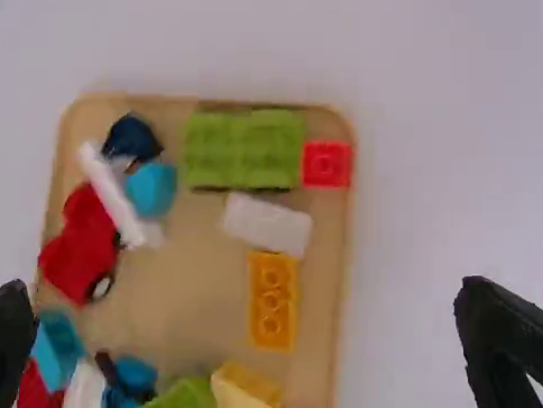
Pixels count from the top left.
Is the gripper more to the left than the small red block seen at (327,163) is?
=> Yes
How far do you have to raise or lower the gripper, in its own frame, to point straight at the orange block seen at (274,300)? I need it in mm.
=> 160 down
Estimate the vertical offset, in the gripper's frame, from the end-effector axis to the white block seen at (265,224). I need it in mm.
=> 121 down
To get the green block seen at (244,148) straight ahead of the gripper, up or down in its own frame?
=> down
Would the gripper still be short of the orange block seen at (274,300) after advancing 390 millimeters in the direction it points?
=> No
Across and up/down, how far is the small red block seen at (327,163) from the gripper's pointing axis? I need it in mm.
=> 57 to the right, 74 down
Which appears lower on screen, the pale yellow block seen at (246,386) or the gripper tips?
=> The pale yellow block seen at (246,386)
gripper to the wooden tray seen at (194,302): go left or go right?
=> left
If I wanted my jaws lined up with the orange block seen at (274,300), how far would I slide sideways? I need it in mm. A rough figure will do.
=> 21 to the right
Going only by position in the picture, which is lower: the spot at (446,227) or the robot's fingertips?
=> The robot's fingertips
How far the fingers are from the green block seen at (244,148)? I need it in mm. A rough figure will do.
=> 229
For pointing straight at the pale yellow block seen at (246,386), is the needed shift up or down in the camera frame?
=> down
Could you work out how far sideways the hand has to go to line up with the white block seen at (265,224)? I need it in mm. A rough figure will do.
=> 15 to the right
